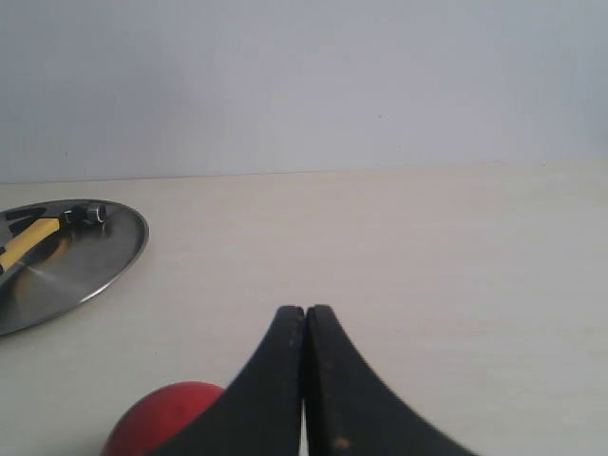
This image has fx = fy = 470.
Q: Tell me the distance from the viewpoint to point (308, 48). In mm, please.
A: I'd estimate 596 mm.
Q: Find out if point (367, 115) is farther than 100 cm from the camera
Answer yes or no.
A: No
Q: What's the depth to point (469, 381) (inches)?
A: 13.7 in.
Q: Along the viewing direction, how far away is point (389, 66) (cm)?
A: About 60.8 cm.
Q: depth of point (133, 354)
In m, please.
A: Close to 0.384 m.
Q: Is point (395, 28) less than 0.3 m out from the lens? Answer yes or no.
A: No
